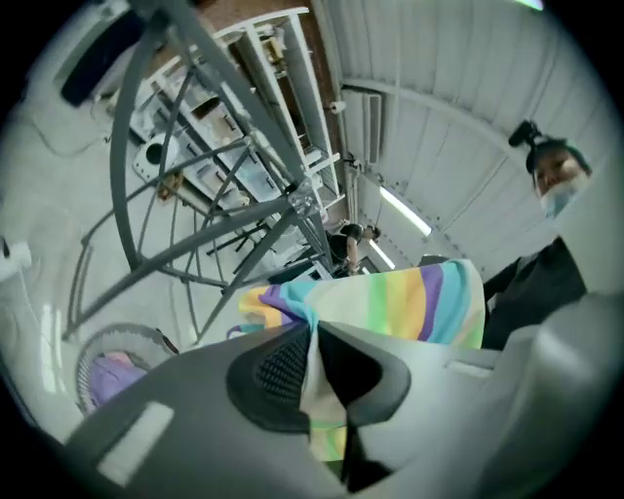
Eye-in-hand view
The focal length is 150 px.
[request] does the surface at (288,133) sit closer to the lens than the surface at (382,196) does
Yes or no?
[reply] Yes
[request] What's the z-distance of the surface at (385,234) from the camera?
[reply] 14.0 feet
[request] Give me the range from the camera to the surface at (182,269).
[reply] 2.8 feet
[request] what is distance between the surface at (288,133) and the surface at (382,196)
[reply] 8.6 feet
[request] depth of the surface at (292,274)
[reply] 6.8 feet
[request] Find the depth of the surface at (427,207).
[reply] 7.0 feet
